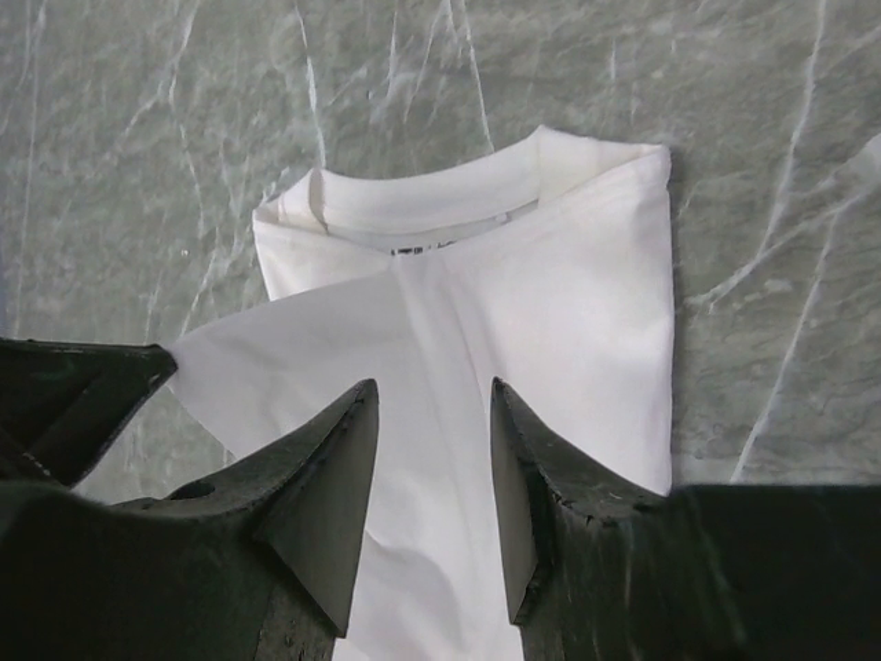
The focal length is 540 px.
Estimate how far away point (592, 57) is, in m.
0.239
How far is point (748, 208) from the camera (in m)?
0.212
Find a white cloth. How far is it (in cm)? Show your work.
Position in the image: (545, 296)
Endpoints: (175, 393), (669, 393)
Size in pixels = 669 − 175 = 494 px
Physical size ≈ 23.8 cm
Depth = focal length × physical size ÷ size in pixels = 540 × 23.8 ÷ 494 = 26.0 cm
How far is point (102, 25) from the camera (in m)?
0.438
